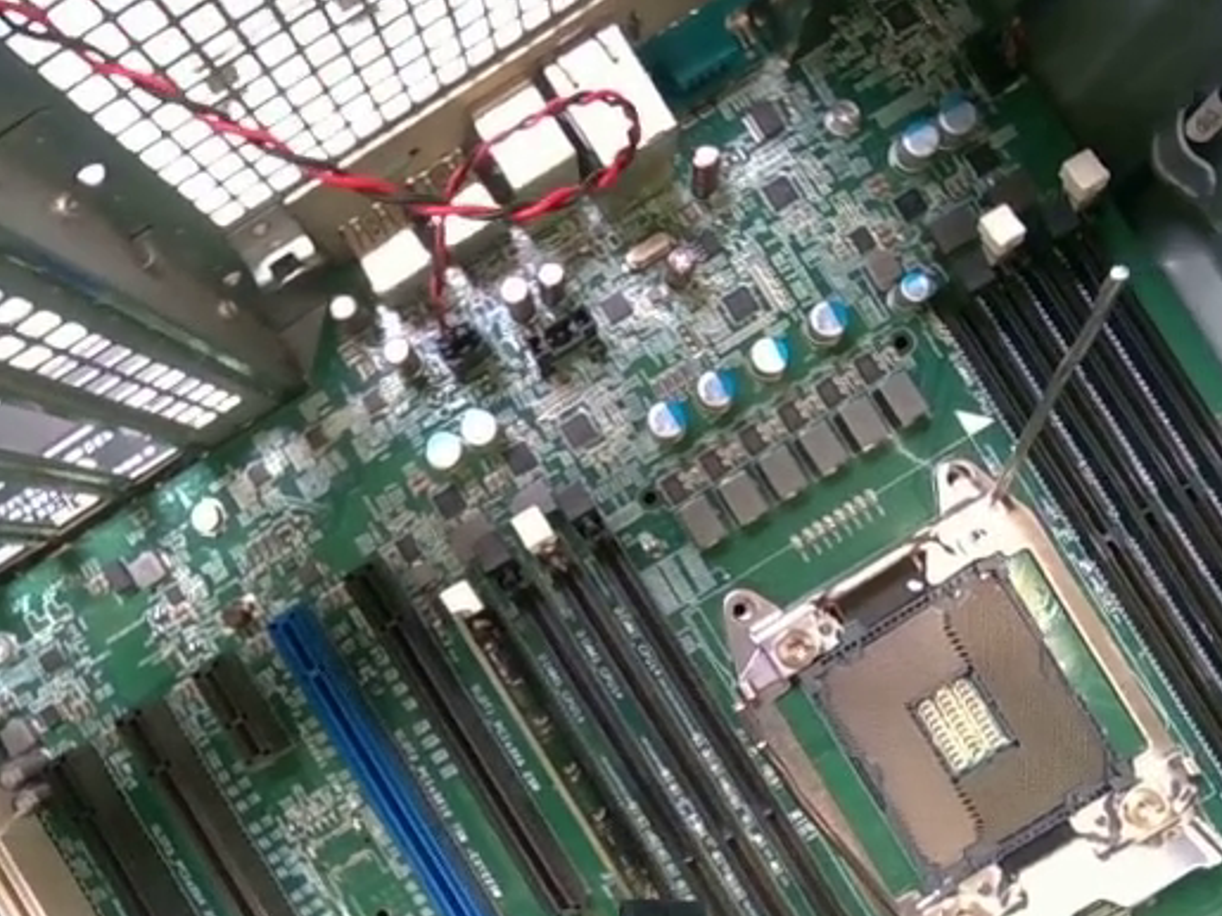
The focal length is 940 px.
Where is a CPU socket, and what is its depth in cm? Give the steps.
Position in the image: (976, 722)
Endpoints: (814, 822), (1118, 641)
Apparent size = √((1118 − 814)² + (822 − 641)²) = 354 px
Physical size ≈ 7.9 cm
Depth = focal length × physical size / apparent size = 940 × 7.9 / 354 = 21.0 cm
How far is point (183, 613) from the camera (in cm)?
21.6
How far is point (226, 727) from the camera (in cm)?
20.6
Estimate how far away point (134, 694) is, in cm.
21.7
